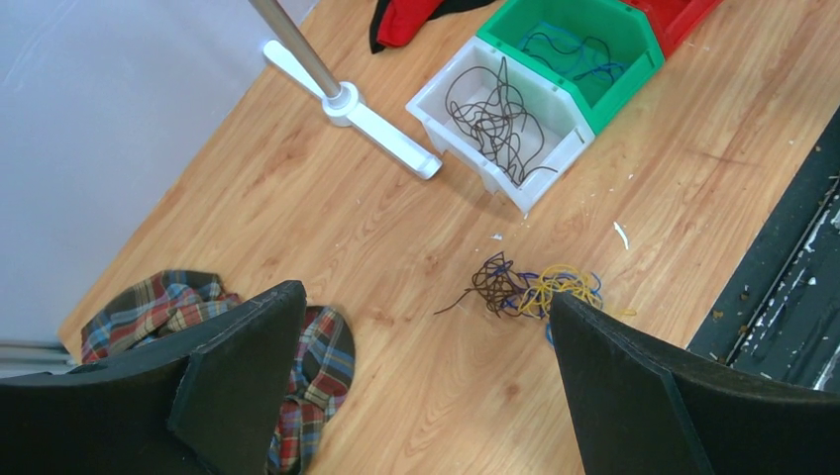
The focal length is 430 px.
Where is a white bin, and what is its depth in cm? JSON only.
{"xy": [550, 103], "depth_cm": 47.6}
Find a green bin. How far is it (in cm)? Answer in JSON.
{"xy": [584, 42], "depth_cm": 53.9}
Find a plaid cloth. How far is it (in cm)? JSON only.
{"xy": [179, 297], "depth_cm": 54.0}
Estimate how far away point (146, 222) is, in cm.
65.7
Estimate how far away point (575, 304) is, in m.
0.126
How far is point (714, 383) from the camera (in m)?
0.071
